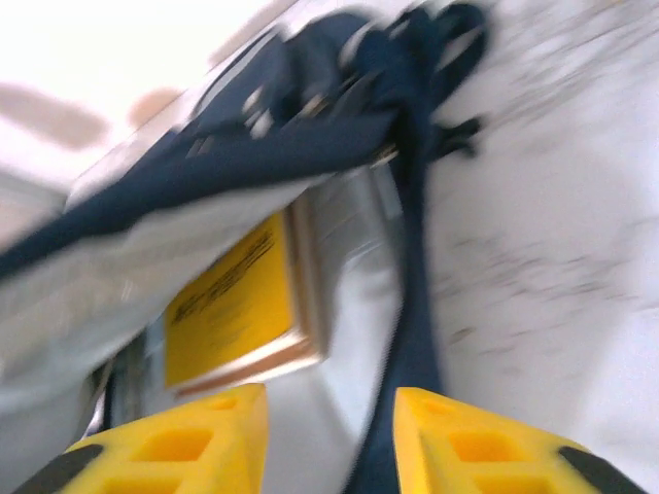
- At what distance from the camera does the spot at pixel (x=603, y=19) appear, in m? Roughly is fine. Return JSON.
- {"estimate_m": 0.24}
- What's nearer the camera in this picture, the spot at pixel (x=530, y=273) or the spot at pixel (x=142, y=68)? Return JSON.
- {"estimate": "spot at pixel (x=530, y=273)"}
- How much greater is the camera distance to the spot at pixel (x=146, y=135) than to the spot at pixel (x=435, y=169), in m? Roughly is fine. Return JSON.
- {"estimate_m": 0.32}
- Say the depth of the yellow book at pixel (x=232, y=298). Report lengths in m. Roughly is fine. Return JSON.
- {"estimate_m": 0.30}
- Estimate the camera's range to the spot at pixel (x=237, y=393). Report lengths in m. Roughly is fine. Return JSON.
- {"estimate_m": 0.08}
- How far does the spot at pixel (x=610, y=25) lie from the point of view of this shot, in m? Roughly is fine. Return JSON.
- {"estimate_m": 0.24}
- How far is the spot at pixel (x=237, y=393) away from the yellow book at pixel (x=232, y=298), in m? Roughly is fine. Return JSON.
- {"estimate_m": 0.23}
